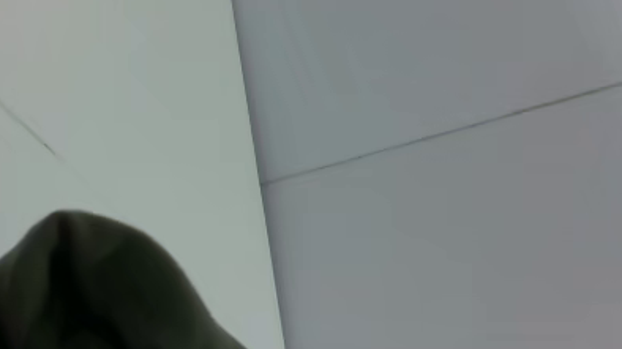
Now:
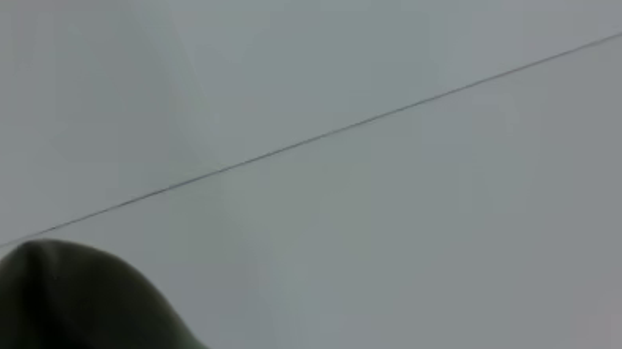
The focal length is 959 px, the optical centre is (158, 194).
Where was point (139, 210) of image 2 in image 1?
[529, 124]
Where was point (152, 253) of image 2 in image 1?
[542, 173]
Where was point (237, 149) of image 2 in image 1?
out of view
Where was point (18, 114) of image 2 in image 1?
[393, 14]
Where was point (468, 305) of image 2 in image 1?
out of view
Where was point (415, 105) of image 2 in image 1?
out of view
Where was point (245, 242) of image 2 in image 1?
out of view
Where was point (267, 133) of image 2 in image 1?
out of view
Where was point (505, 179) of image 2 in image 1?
out of view
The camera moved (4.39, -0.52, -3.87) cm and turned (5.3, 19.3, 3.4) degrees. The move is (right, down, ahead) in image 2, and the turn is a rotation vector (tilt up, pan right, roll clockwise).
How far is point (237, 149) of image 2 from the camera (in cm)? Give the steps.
In image 1: out of view, so can't triangulate
Depth ≈ 98.9 cm
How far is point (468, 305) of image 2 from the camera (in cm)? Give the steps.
In image 1: out of view, so can't triangulate
Depth ≈ 88.9 cm
